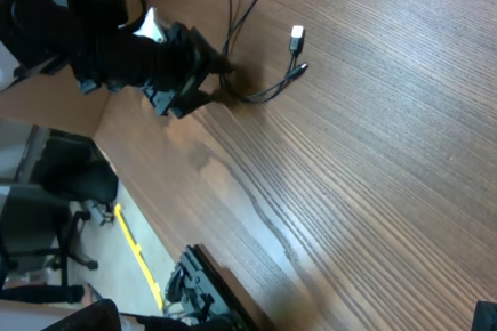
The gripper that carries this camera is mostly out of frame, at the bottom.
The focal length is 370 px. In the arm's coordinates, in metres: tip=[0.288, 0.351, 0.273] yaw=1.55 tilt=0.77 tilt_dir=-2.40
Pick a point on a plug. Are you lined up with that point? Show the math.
Plug: pixel (298, 30)
Going straight down, the gripper lands at: (480, 250)
Error right in the image ~ -0.196 m
Error up in the image ~ 0.265 m
Image right, in the arm's axes = (cos(yaw), sin(yaw)) = (cos(1.55), sin(1.55)) = (0.021, 1.000)
Image up, in the arm's axes = (-sin(yaw), cos(yaw)) = (-1.000, 0.021)
Move = error right * image right + error up * image up = -0.196 * (0.021, 1.000) + 0.265 * (-1.000, 0.021) = (-0.269, -0.190) m
Target = tip + move = (0.288, 0.351) + (-0.269, -0.190) = (0.019, 0.161) m
Distance to move = sqrt((-0.269)**2 + (-0.190)**2) = 0.329 m
Lined up (within 0.02 m)? 0.329 >= 0.02, so no
